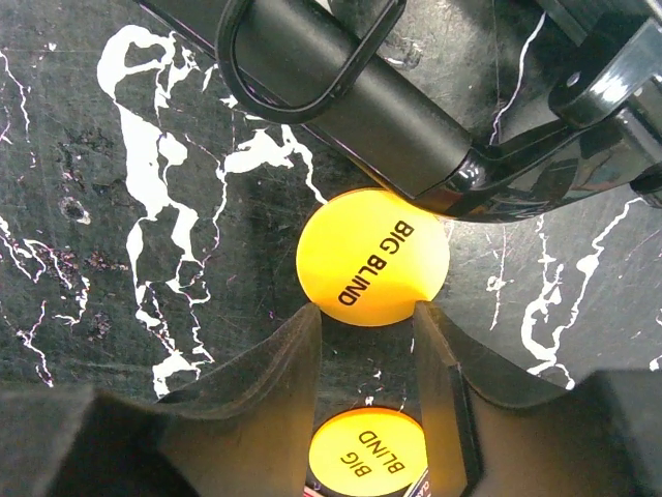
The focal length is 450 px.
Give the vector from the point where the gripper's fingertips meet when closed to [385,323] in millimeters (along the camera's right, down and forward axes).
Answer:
(6, 5, 0)

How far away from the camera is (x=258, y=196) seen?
136 millimetres

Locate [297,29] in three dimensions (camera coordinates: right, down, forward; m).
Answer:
(-0.007, -0.045, 0.094)

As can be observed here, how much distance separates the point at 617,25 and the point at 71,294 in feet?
0.535

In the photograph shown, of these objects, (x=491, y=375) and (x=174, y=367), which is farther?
(x=174, y=367)

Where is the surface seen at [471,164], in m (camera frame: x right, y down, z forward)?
(0.033, -0.020, 0.104)

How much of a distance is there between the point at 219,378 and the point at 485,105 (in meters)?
0.098

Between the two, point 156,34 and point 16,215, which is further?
point 16,215

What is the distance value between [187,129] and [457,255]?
8.9cm

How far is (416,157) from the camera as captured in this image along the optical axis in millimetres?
107

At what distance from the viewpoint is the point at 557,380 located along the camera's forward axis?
16.6cm

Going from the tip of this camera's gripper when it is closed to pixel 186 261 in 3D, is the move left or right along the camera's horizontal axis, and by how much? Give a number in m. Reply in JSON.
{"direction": "left", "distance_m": 0.057}

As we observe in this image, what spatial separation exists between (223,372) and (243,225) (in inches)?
2.31

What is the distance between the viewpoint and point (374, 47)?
92mm

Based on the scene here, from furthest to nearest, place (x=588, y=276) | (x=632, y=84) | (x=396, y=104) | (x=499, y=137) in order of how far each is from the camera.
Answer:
(x=588, y=276) > (x=499, y=137) > (x=396, y=104) > (x=632, y=84)

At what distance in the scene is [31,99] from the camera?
0.410 ft

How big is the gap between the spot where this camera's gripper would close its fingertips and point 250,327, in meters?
0.041

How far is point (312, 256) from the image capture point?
13.7 cm

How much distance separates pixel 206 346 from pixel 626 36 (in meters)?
0.147

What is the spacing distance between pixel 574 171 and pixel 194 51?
0.097m

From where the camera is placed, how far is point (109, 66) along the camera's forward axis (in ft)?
0.396

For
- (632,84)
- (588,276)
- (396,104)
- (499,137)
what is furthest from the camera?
(588,276)

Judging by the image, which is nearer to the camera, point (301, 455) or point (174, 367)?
point (301, 455)

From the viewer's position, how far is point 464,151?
0.343 ft

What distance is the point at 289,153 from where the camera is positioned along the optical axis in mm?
130

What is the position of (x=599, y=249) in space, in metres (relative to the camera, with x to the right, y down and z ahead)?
(0.089, 0.000, 0.141)

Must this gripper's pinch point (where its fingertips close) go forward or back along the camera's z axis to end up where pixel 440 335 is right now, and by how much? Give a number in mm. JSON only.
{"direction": "back", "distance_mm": 43}
